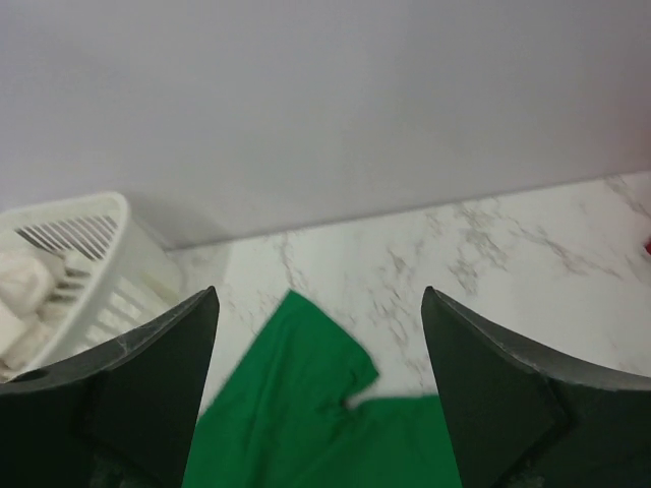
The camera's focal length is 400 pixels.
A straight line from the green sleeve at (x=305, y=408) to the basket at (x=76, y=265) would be 52.2 cm long.
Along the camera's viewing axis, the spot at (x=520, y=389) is 7.6 cm out.
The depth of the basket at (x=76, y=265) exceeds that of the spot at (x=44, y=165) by 16.0 cm.
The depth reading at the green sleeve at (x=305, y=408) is 43.2 cm.
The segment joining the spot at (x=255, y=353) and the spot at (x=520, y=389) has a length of 45.3 cm.
